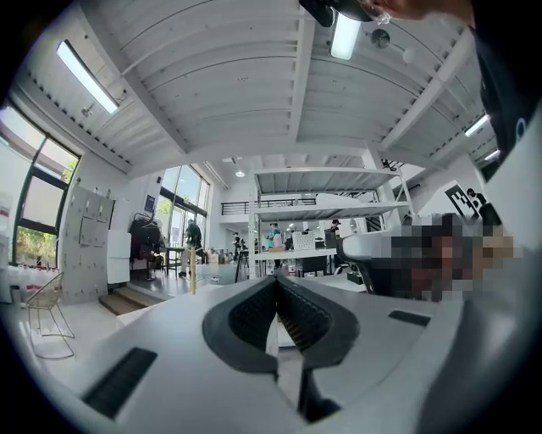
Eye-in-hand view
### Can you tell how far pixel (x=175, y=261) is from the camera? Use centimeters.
287.0 cm

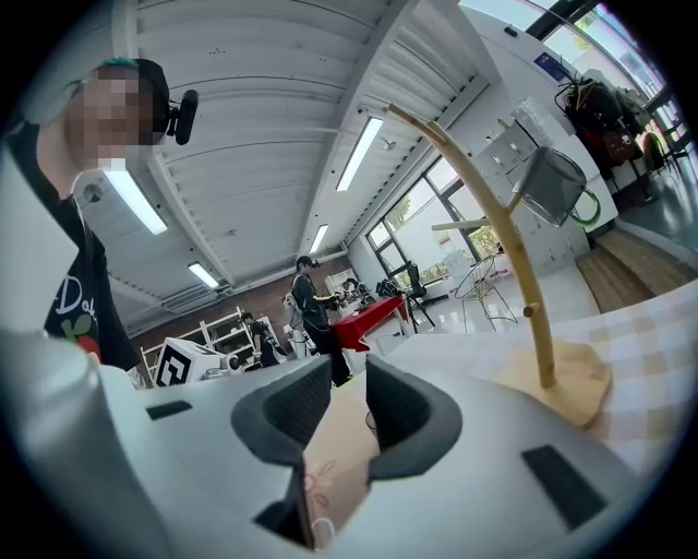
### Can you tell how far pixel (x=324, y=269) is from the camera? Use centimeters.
518.3 cm

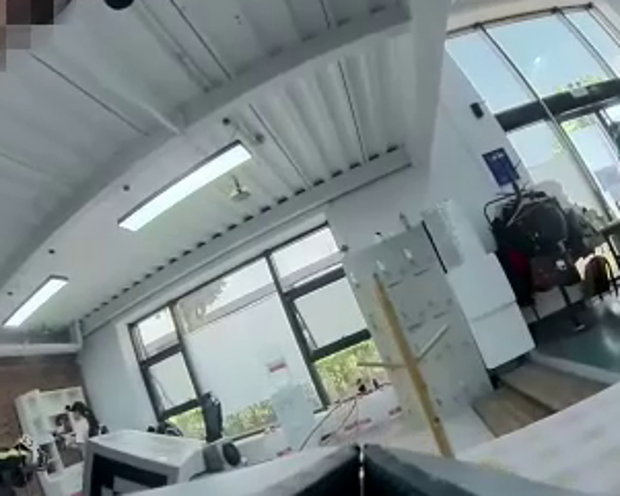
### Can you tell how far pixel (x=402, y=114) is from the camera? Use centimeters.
303.2 cm

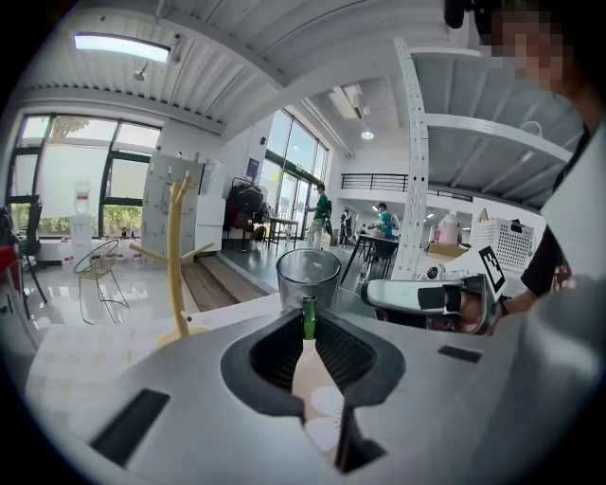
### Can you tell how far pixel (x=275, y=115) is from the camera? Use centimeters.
363.1 cm

